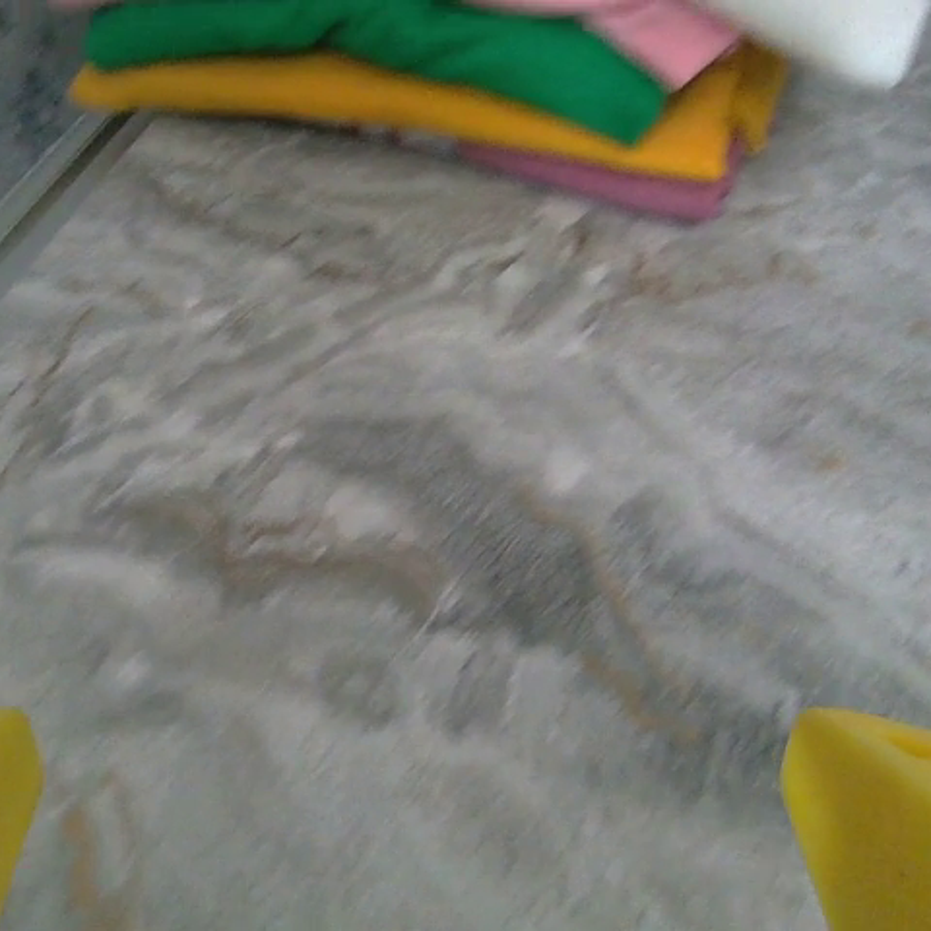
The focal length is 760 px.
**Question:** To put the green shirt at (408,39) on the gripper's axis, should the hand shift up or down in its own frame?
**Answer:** In the gripper's frame, pointing straight at the green shirt at (408,39) requires the gripper to move up.

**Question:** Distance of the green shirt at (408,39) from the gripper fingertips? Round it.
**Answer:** Distance from the claw tips to the green shirt at (408,39) is estimated at 22 cm.

